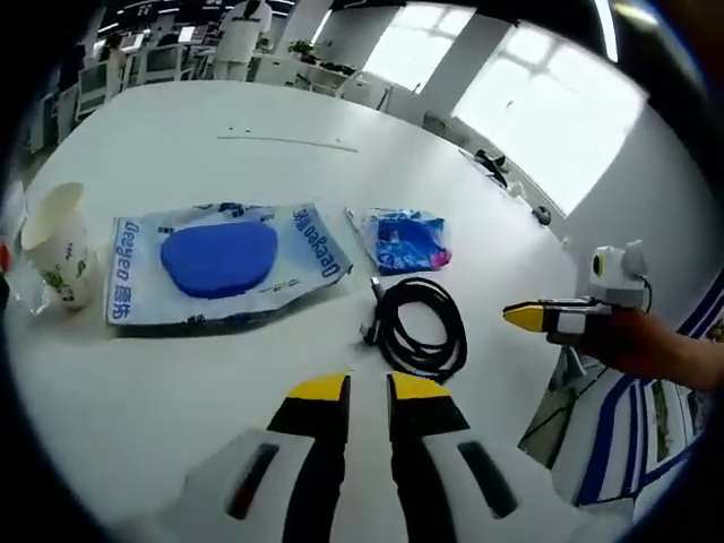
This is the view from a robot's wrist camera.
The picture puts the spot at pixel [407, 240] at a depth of 301 millimetres.
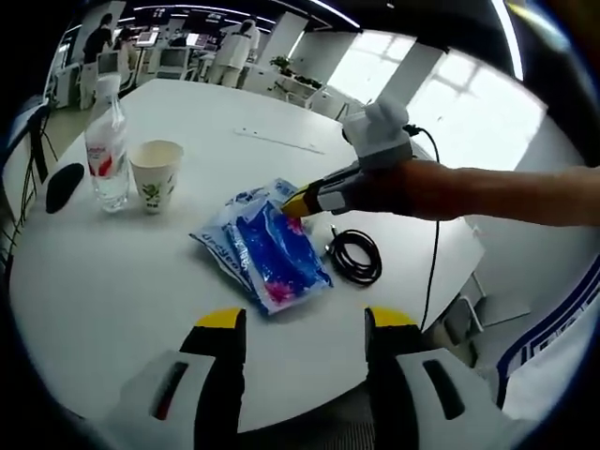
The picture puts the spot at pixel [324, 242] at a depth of 326 millimetres.
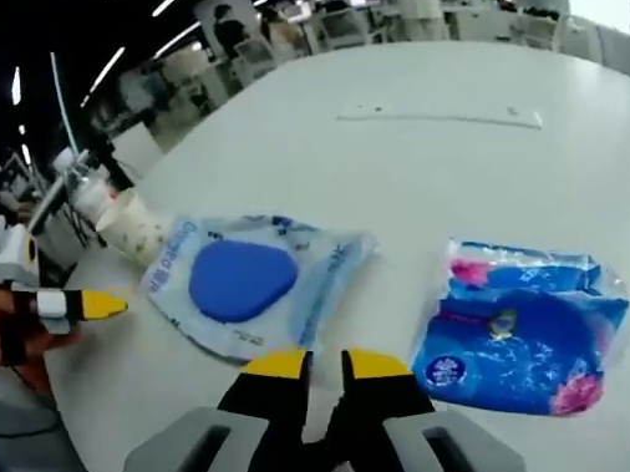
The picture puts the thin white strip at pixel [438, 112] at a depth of 297 millimetres.
